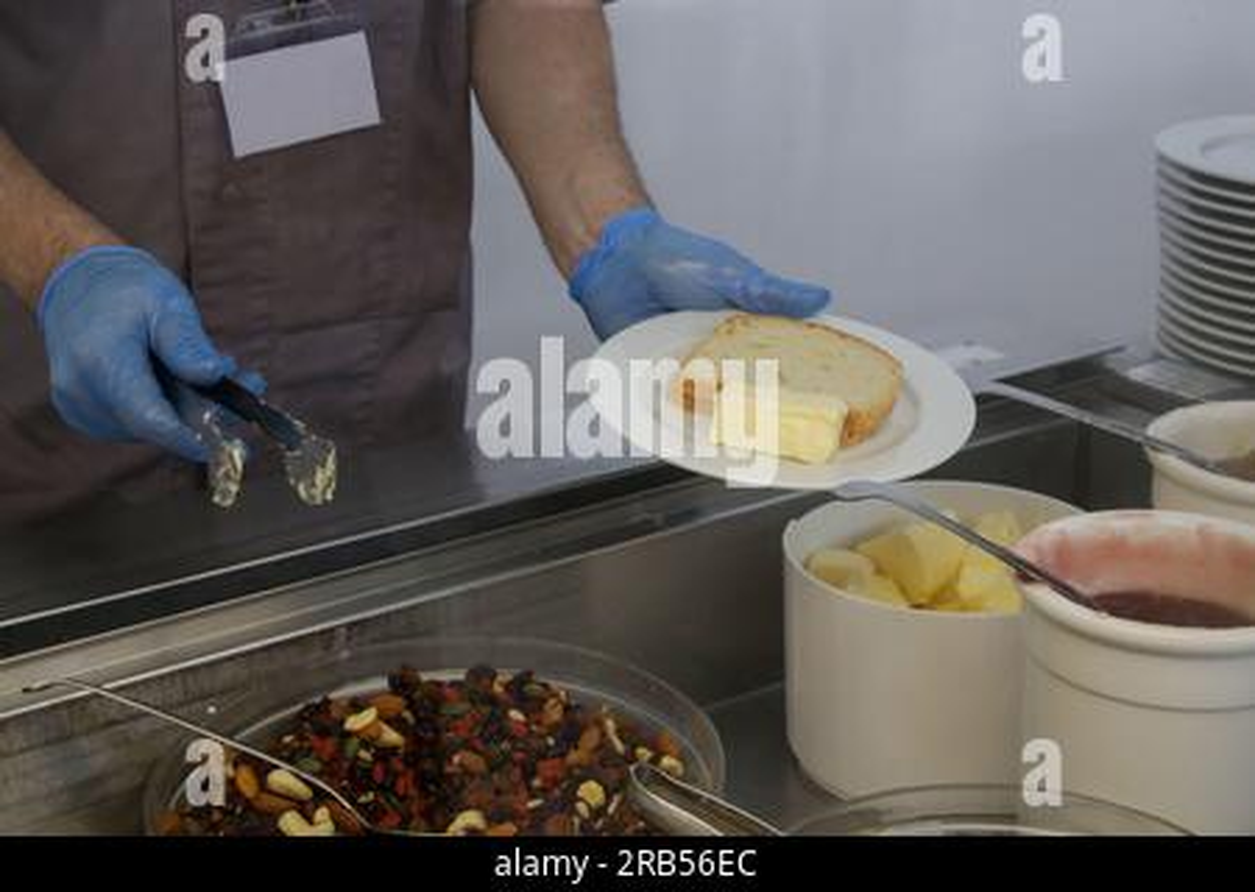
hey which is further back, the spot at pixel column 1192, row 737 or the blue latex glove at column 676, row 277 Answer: I think the blue latex glove at column 676, row 277.
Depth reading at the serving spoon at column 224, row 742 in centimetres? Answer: The depth is 133 centimetres.
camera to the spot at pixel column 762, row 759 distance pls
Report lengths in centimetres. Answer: That's 144 centimetres.
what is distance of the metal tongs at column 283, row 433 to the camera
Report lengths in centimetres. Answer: 137 centimetres, roughly.
